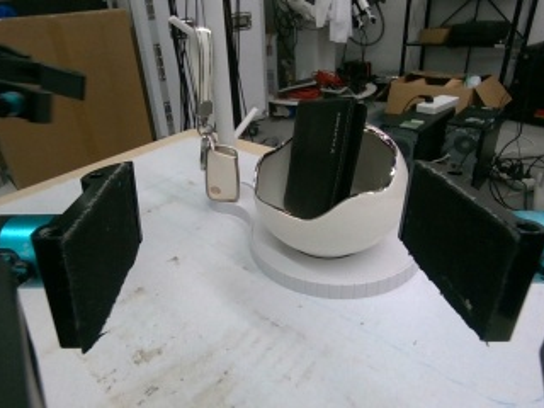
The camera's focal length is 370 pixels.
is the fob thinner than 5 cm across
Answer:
Yes
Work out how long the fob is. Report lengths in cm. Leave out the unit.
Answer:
6.7
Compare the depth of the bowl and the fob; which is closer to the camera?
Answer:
bowl
